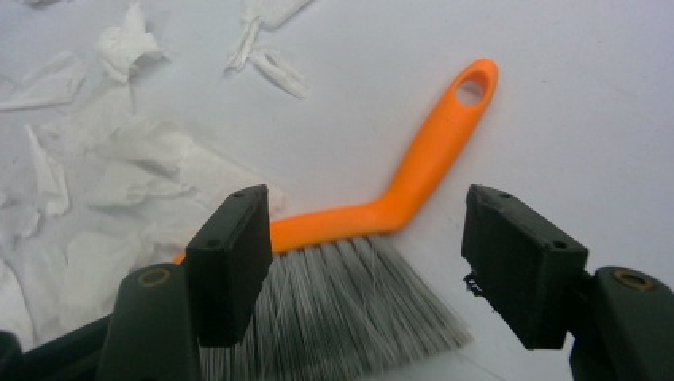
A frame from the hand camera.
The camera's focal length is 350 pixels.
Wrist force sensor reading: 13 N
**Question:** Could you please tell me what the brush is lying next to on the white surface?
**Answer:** Torn pieces of white tissue

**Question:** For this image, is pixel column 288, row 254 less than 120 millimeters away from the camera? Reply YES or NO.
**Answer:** NO.

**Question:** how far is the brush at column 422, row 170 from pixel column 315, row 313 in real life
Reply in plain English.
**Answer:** The real-world distance between pixel column 315, row 313 and the brush at column 422, row 170 is approximately 87 millimeters.

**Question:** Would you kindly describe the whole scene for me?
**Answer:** A hand brush with an angled handle lies on a plain white surface, with torn scraps of thin white paper or tissue scattered around the left and top. Two dark gripper fingers reach in from the bottom corners, one on either side of the brush.

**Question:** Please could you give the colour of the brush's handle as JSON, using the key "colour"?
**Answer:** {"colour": "orange"}

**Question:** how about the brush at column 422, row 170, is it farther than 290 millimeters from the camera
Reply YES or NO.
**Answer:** NO.

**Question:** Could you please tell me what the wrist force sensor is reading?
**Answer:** The wrist force sensor is reading 13 N.

